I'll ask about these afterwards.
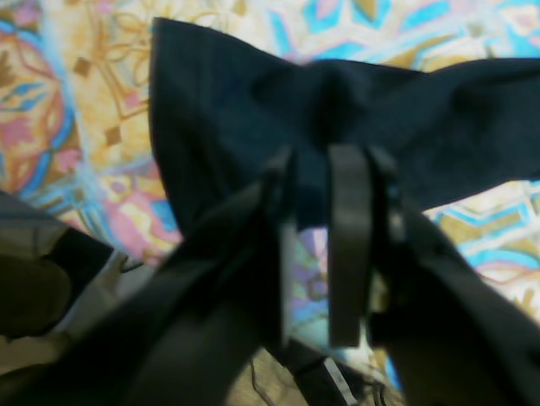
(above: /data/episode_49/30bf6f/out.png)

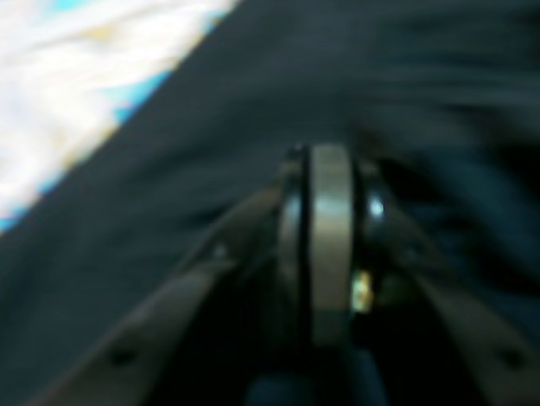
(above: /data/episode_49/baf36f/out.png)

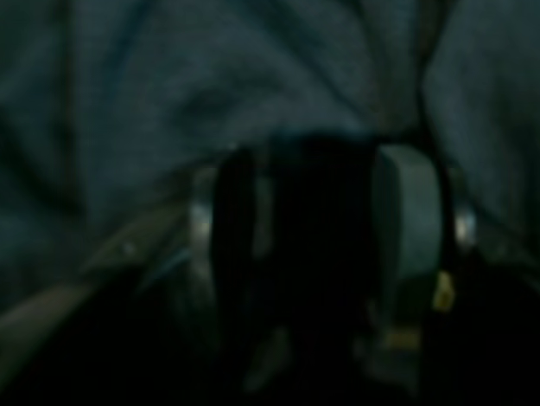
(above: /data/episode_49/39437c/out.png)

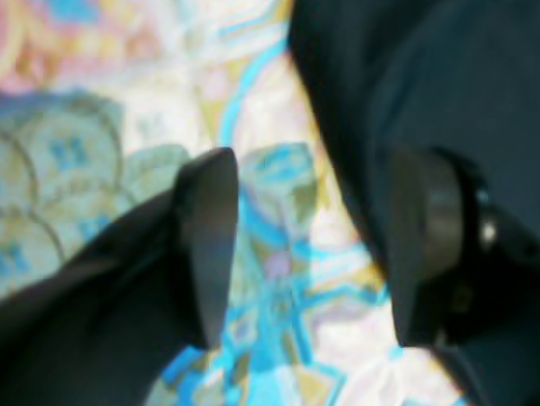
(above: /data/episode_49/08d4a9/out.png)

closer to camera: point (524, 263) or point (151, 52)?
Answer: point (524, 263)
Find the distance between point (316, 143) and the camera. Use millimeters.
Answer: 174 mm
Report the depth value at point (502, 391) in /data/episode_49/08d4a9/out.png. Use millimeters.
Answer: 79 mm
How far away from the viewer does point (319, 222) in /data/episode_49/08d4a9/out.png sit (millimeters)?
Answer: 176 mm
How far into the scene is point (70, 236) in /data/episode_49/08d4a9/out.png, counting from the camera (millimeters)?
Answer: 169 mm
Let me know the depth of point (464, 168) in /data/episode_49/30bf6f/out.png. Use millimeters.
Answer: 178 mm
